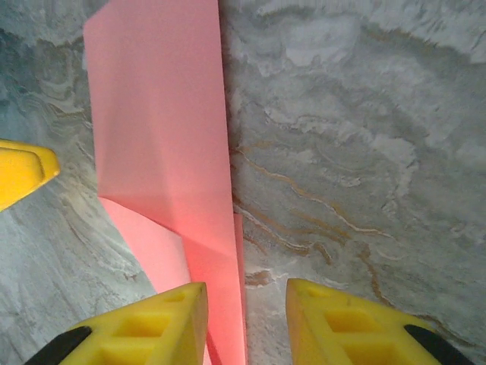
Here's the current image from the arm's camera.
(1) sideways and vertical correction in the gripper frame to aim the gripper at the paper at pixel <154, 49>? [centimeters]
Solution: Left: 4.3 cm; up: 6.9 cm
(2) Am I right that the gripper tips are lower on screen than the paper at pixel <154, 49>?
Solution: Yes
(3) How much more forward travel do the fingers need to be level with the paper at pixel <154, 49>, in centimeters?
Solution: 8.2 cm
